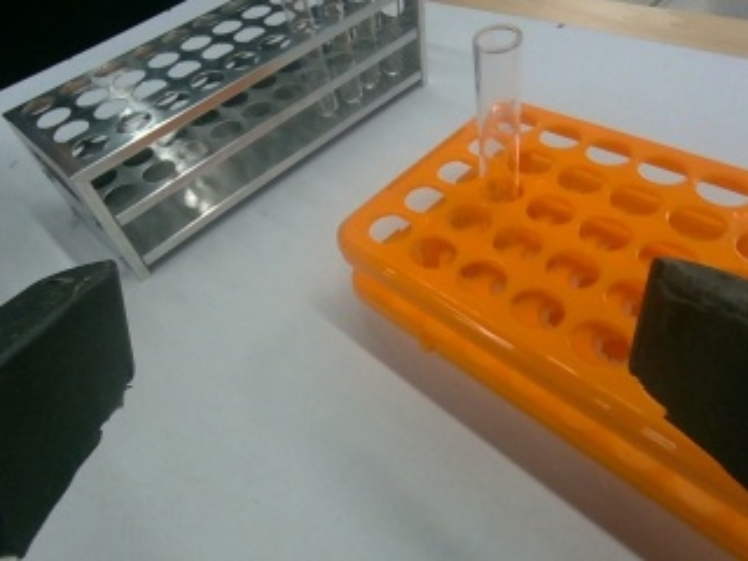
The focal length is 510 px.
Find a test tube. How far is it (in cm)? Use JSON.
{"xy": [499, 38], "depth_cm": 16.1}
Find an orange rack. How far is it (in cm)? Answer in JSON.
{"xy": [506, 279], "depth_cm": 18.1}
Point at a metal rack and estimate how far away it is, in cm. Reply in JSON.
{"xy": [167, 134], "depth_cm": 25.1}
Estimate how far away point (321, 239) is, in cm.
28.0
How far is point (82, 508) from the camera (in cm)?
20.1
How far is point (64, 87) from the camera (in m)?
0.290
